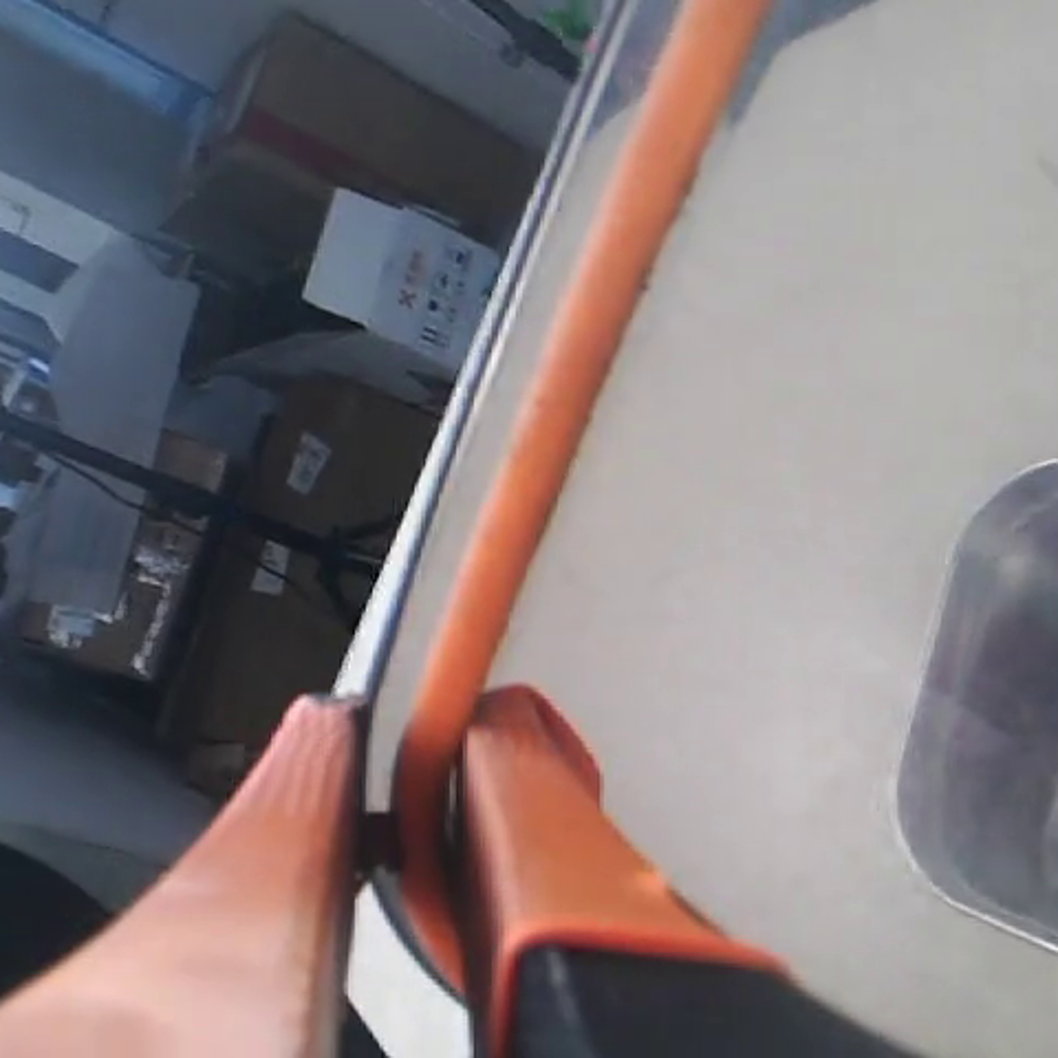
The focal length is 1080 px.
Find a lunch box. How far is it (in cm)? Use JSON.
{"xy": [1017, 642], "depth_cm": 37.4}
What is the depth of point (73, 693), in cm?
221.9
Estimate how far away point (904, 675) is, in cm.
45.4
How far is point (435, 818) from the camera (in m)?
0.108
